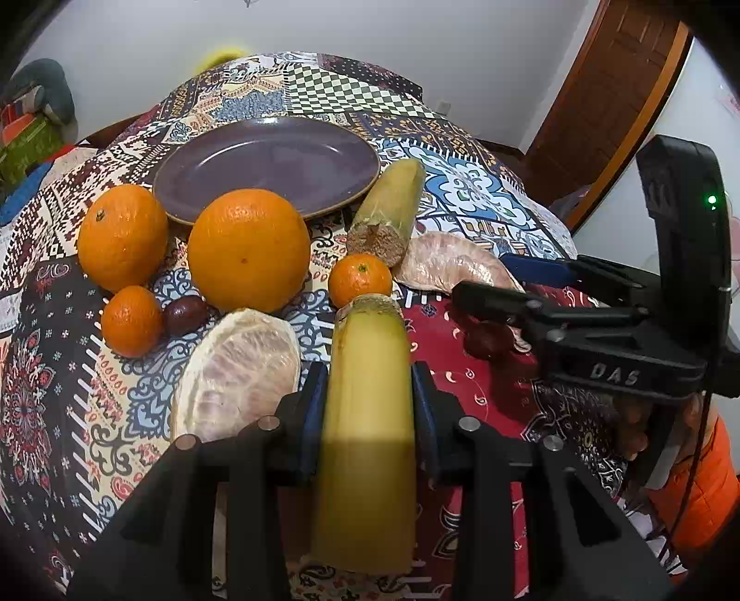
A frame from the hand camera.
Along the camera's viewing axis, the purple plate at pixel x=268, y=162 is 0.223 metres out.
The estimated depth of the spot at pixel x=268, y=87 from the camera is 0.371 metres.
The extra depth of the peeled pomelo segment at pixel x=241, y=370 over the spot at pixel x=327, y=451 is 0.027 metres.
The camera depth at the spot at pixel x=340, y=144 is 0.245 metres.
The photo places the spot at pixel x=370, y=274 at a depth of 0.140 metres.
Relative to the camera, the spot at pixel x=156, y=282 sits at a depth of 0.139 metres.
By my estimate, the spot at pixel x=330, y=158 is 0.235 metres from the camera.
